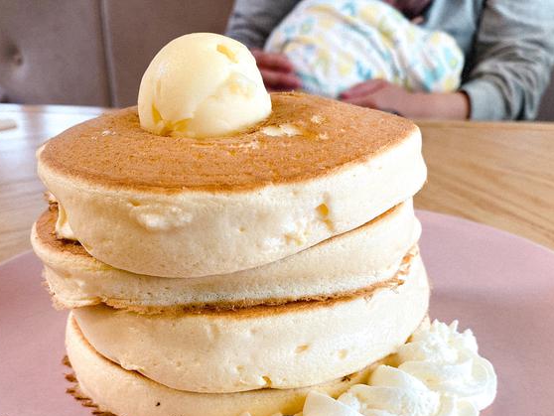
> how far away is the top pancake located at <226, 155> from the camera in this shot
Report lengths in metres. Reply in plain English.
The distance between the lens and the top pancake located at <226, 155> is 0.300 m.
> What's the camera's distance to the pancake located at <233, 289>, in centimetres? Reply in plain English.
The range from the camera to the pancake located at <233, 289> is 30.1 cm.
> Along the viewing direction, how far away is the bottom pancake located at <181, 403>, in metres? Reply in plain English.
From the lens, the bottom pancake located at <181, 403> is about 0.318 m away.
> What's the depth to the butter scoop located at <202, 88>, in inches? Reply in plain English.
The camera is separated from the butter scoop located at <202, 88> by 12.3 in.
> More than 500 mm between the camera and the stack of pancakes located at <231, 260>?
No
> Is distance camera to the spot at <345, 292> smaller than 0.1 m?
No
